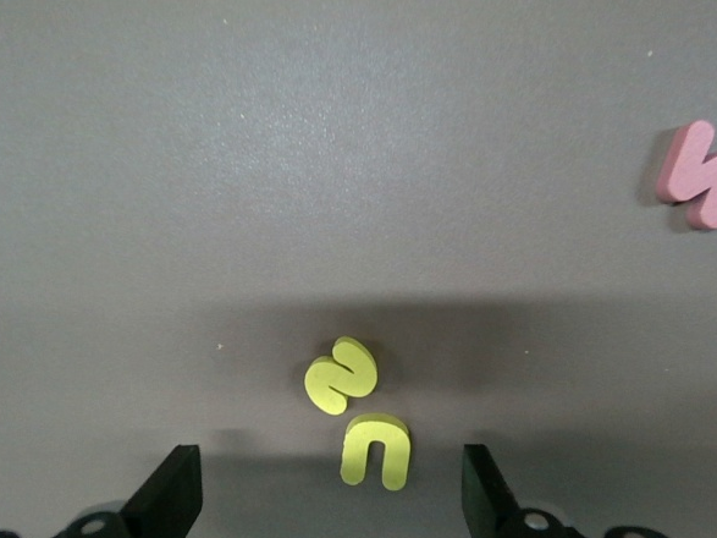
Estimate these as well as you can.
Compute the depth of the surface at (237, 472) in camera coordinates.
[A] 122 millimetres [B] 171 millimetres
[B] 171 millimetres
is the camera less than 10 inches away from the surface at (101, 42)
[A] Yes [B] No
[A] Yes
